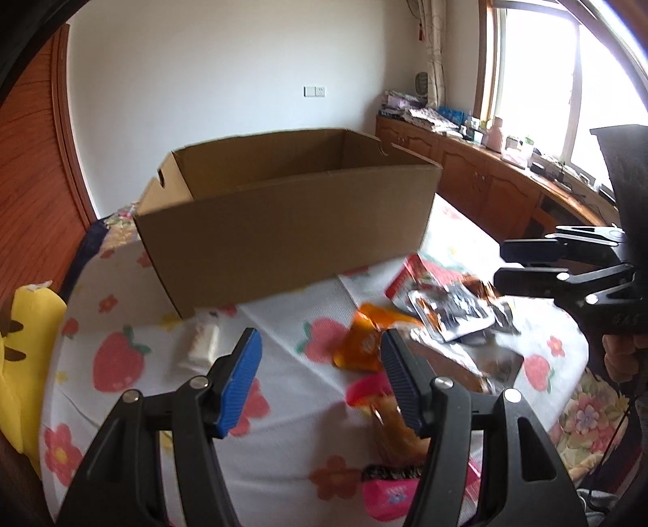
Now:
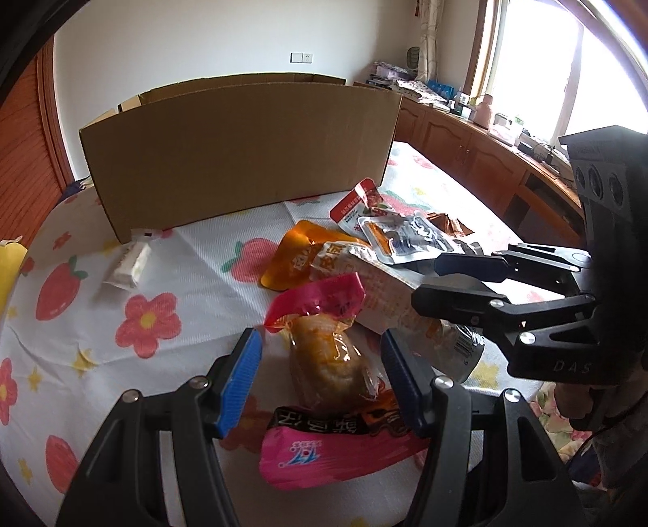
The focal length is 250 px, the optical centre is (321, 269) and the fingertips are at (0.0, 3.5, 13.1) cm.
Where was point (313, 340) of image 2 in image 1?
[395, 417]
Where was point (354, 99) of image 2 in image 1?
[401, 179]
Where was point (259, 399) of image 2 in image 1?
[346, 458]
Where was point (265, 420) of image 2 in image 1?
[354, 475]
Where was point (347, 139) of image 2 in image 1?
[395, 217]
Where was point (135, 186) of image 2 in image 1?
[199, 272]
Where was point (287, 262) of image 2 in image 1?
[357, 344]
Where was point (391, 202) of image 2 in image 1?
[432, 269]
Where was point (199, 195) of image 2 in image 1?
[263, 277]
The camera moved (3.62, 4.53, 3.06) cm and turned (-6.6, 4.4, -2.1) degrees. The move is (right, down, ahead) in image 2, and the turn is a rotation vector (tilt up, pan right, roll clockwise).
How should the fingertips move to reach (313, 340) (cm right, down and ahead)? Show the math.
In image 1: (395, 417)
Lens distortion: too large to triangulate
Depth by eye ≈ 11.4 cm
Right of the camera = (x - centre x) · depth / focal length = (313 - 321) · 11.4 / 250 = -0.4 cm
Down from the camera = (y - centre y) · depth / focal length = (340 - 269) · 11.4 / 250 = 3.2 cm
Offset = (right, down, depth) - fingertips = (-0.4, 3.2, 11.4) - (0.0, 3.5, 13.1) = (-0.4, -0.3, -1.7) cm
Between the fingers? yes
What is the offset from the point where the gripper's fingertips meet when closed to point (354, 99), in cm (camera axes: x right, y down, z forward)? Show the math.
In image 1: (401, 179)
Lens distortion: too large to triangulate
Depth by eye ≈ 19.0 cm
Right of the camera ≈ 3.1 cm
Down from the camera ≈ -15.7 cm
Offset = (right, down, depth) - fingertips = (3.1, -15.7, 19.0) - (0.0, 3.5, 13.1) = (3.1, -19.2, 5.9) cm
Between the fingers? no
